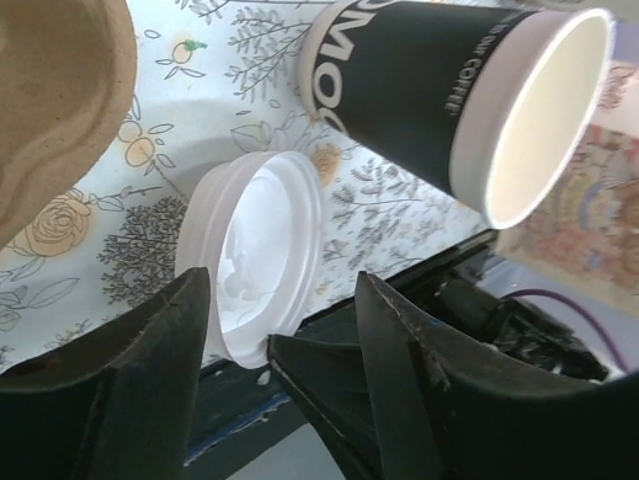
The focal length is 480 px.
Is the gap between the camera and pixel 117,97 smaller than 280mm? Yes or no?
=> Yes.
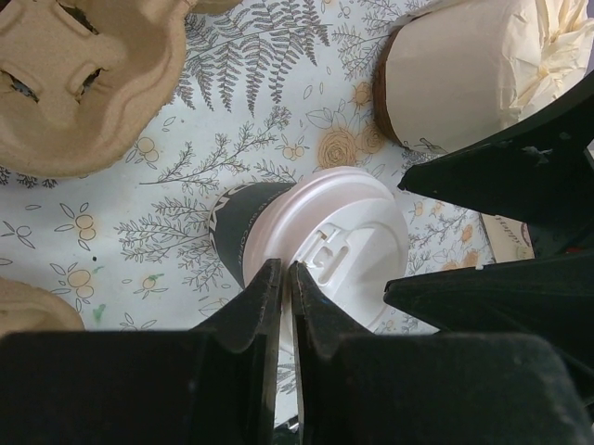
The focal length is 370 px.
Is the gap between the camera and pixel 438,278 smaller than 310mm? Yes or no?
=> Yes.
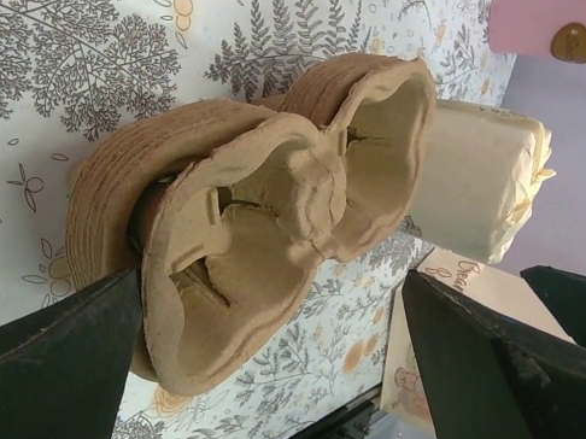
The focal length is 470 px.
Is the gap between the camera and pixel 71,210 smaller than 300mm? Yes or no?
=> Yes.
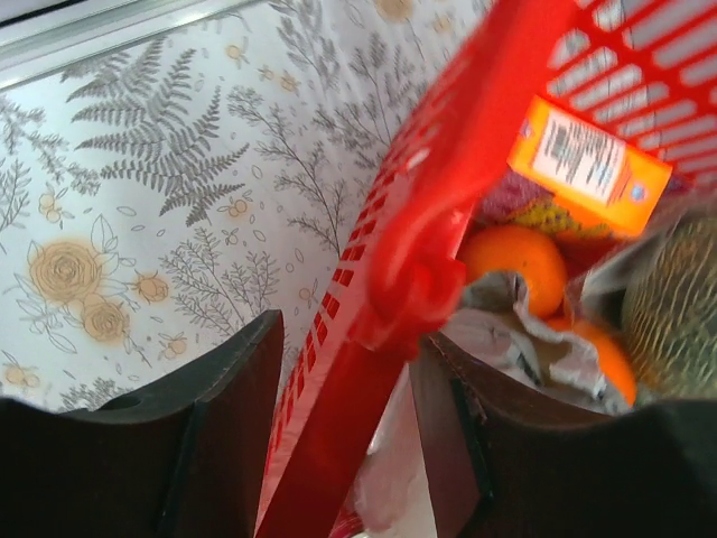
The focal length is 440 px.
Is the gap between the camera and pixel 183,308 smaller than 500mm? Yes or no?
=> Yes.
